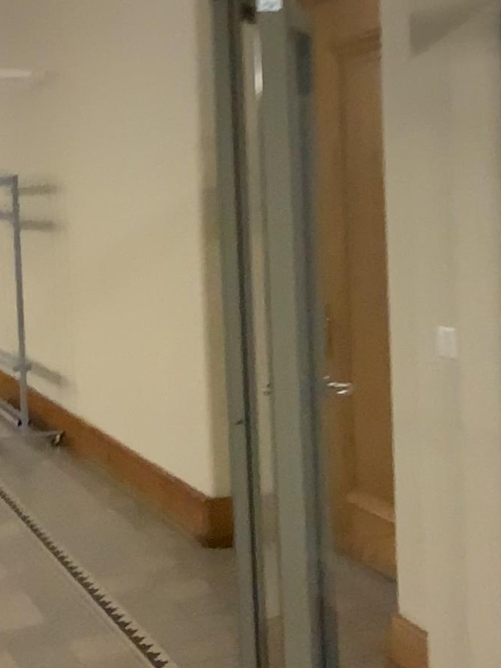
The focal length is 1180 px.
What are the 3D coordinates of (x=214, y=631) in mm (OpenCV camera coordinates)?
(-135, 1075, 4357)

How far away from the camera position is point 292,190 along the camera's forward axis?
256 cm

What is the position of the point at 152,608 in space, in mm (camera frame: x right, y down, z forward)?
(-377, 1051, 4582)

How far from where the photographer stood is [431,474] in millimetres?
3250

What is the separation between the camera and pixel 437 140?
3.08m

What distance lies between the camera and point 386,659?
2961mm

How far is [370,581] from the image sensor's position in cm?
283

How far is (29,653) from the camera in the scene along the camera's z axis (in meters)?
4.19

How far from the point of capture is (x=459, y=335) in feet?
10.1

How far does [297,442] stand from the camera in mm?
2620

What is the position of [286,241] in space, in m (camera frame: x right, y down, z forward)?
(0.08, -0.20, 2.57)

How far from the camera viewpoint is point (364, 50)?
3.78 metres
